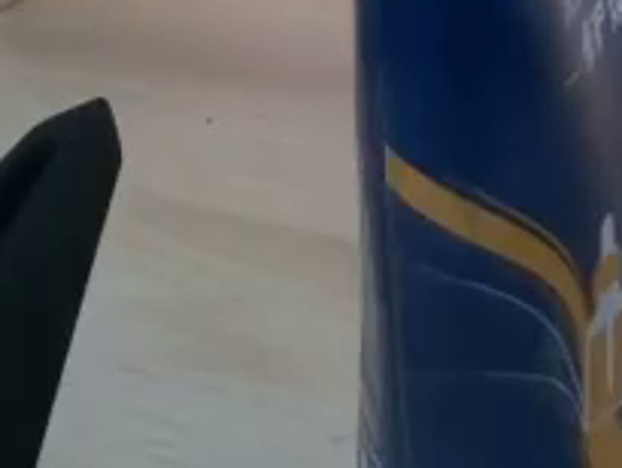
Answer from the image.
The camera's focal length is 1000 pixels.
Need depth of pixel (4, 442) from the camera. Answer in a sentence. Relative to the camera, pixel (4, 442) sits at a depth of 3.7 inches.
Please report the distance between the lens and pixel (47, 344). Answer in a sentence. Pixel (47, 344) sits 4.1 inches from the camera.
For this image, determine the depth of pixel (311, 186). Answer in a sentence. The z-distance from the camera to pixel (311, 186) is 13.6 inches.
What's the camera depth reading for pixel (86, 7)? Answer in a sentence. The depth of pixel (86, 7) is 19.3 inches.
quick q: pixel (192, 448) under 4.7 inches from the cam? Reply YES or NO. NO
Pixel (40, 153) or pixel (186, 281): which one is farther away from the camera? Answer in a sentence. Measured from the camera, the farther of pixel (40, 153) and pixel (186, 281) is pixel (186, 281).
